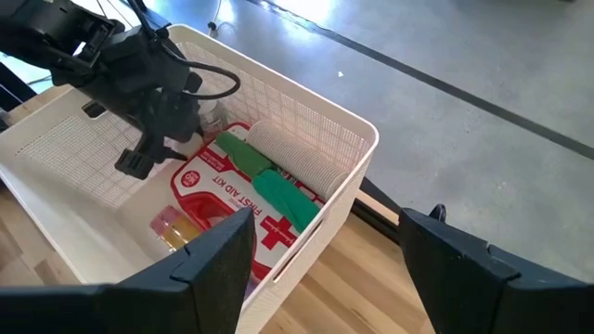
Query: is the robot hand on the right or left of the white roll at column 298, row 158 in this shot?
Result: Right.
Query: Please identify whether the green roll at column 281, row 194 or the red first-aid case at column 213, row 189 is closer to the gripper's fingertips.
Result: The green roll.
